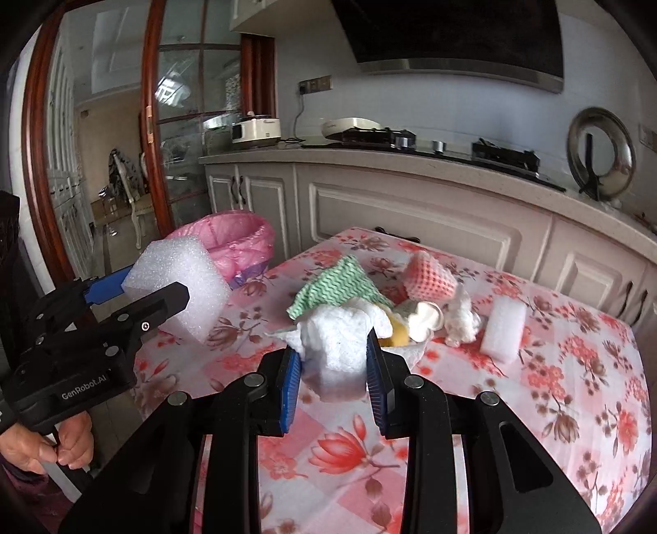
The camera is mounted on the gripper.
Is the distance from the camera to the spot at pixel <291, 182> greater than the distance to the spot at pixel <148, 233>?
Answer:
No.
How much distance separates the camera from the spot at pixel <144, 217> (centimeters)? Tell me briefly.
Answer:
Roughly 219.8 cm from the viewpoint.
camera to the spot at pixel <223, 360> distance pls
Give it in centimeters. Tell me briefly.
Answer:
That's 29.6 cm.
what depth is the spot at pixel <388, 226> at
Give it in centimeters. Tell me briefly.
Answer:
About 64.7 cm from the camera.
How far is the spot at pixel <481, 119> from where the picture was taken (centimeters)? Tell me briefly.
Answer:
That's 76.1 cm.
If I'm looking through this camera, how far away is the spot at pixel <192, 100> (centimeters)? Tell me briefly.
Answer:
110.1 cm.
